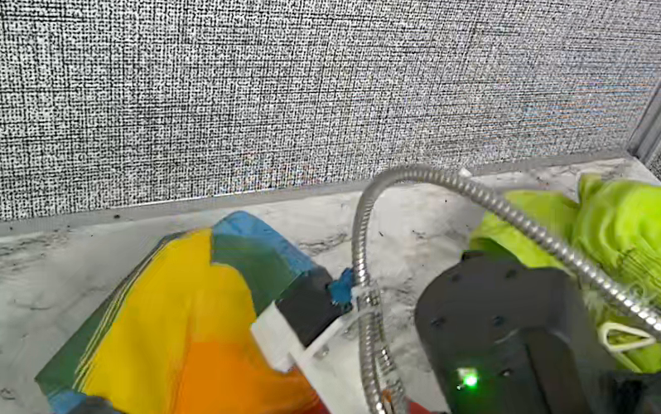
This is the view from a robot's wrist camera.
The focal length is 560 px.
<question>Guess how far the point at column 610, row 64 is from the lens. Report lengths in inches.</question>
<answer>30.0</answer>
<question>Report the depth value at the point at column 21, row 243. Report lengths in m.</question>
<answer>0.534</answer>
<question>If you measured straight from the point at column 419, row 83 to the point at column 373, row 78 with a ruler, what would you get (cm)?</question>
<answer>6.5</answer>
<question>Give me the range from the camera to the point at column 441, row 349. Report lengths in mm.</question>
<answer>240</answer>
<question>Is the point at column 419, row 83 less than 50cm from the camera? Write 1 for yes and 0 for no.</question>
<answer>0</answer>
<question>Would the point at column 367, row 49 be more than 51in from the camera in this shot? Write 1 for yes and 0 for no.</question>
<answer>0</answer>
